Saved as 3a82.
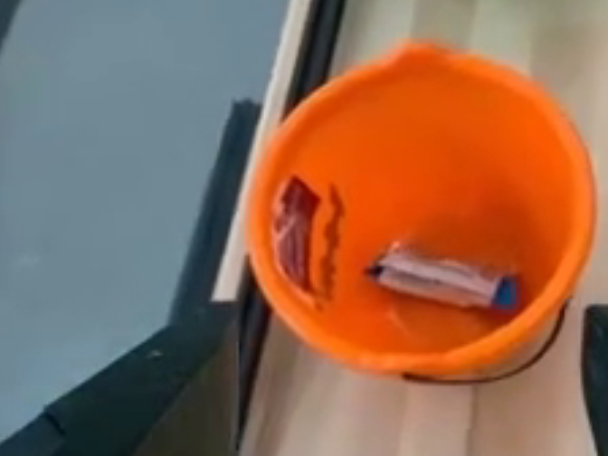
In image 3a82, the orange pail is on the right.
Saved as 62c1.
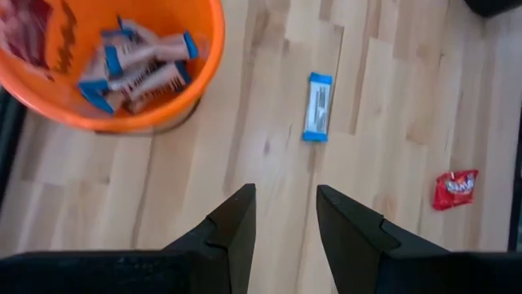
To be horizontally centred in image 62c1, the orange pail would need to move right.
